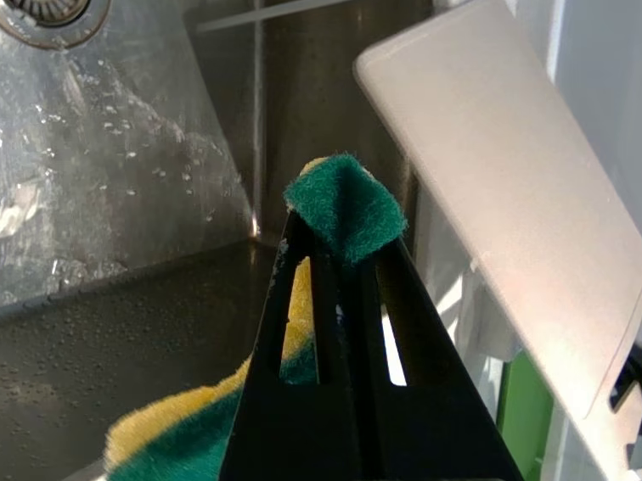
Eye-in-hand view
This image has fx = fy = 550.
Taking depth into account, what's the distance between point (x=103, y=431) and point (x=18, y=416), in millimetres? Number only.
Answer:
54
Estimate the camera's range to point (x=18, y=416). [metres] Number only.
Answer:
0.323
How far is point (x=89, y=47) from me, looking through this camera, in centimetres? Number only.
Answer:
45.7
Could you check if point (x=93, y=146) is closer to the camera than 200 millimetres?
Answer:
No.
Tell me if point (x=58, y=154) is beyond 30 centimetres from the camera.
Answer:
Yes.
